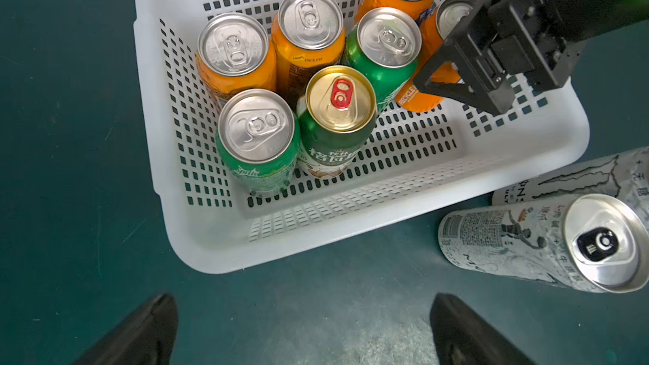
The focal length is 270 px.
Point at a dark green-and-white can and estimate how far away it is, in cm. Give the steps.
Pixel: (258, 131)
Endpoints: (215, 133), (298, 150)
Apparent size = √((298 - 215)² + (150 - 133)²) = 85 px
Real size ≈ 5.9 cm
Distance = focal length · real size / apparent size = 270 · 5.9 / 85 = 18.7 cm
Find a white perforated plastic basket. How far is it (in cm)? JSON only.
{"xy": [436, 157], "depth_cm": 31.9}
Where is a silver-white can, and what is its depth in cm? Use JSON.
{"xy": [577, 241], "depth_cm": 16.5}
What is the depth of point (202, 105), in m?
0.28
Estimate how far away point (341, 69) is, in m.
0.21
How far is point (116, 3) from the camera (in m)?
0.35
